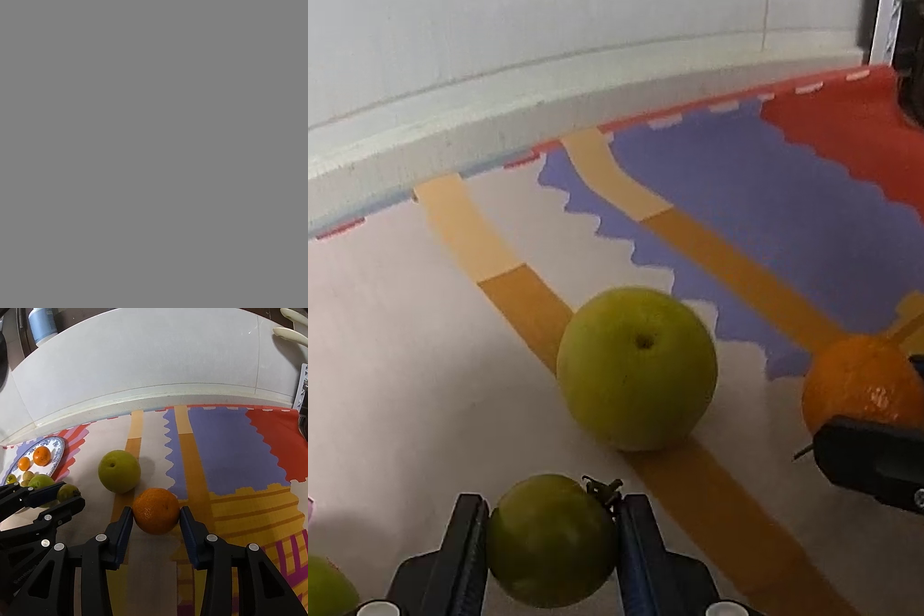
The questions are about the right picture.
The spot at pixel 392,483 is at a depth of 16.4 centimeters.
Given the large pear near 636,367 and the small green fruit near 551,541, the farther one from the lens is the large pear.
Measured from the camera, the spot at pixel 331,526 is 15.0 centimeters away.
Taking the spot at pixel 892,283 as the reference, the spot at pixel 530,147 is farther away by 5.2 centimeters.
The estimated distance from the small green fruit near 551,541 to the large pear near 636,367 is 6.3 centimeters.
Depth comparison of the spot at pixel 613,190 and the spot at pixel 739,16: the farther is the spot at pixel 739,16.
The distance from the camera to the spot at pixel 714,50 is 35.9 centimeters.
